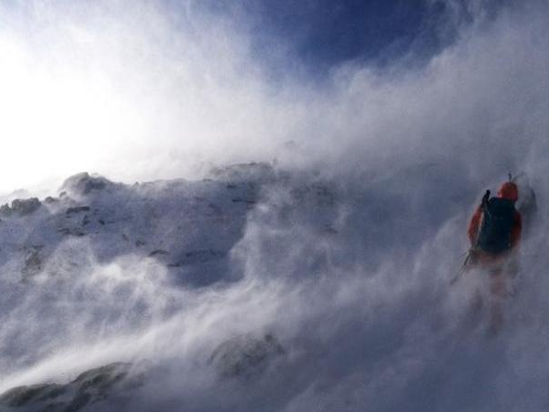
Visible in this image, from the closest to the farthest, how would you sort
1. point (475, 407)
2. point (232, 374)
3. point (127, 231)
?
point (475, 407)
point (232, 374)
point (127, 231)

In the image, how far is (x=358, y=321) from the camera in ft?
48.7

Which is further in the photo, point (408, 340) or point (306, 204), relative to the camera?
point (306, 204)

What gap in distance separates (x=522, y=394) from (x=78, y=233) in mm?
17813

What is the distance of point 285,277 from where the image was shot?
17.8 metres

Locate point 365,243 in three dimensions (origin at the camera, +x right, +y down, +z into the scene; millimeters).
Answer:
(4019, 1673, 21124)

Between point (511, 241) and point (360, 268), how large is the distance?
6403 millimetres

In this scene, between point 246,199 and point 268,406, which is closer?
point 268,406

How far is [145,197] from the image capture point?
2481 cm

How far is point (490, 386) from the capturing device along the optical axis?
11.0m

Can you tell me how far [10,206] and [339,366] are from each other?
1768 cm

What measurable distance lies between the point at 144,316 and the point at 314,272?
20.3 ft

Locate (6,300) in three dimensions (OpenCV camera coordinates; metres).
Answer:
(-9.00, 3.21, 17.29)

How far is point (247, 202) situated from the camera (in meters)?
25.7

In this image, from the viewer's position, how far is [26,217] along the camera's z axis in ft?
73.8

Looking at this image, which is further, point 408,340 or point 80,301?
point 80,301

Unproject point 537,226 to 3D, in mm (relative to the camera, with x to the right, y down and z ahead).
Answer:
(9363, 736, 16587)

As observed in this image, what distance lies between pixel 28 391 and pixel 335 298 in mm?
9044

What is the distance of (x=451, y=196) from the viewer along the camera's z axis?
977 inches

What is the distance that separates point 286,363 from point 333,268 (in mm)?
6005

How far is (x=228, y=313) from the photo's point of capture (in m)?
15.5

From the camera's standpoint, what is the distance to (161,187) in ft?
84.8

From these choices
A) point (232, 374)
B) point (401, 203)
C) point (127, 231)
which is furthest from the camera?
point (401, 203)
